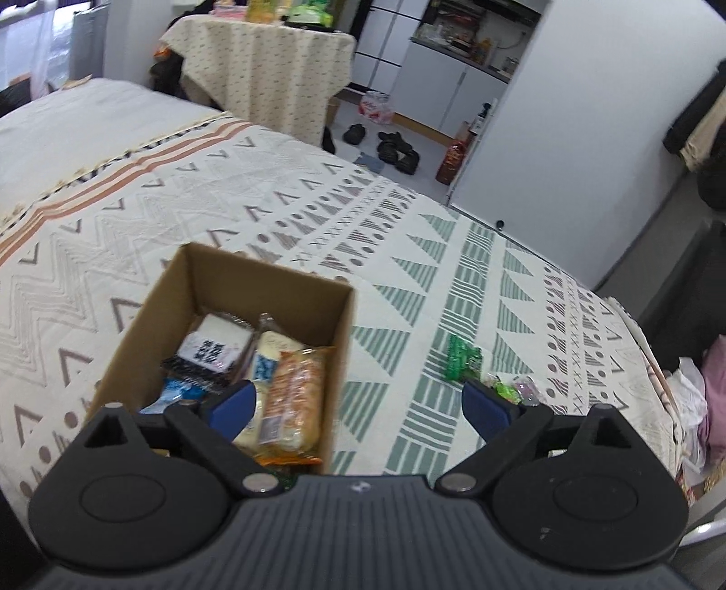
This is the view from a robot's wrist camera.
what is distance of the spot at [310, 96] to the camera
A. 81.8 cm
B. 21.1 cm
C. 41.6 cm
A
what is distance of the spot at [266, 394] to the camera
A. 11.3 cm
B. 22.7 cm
B
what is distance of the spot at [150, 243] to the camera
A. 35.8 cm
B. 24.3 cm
A
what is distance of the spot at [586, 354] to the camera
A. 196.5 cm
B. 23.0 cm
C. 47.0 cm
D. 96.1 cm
C
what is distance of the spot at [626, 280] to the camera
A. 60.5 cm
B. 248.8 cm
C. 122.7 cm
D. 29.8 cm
C
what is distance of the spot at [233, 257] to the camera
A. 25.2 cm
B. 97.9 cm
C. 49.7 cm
A
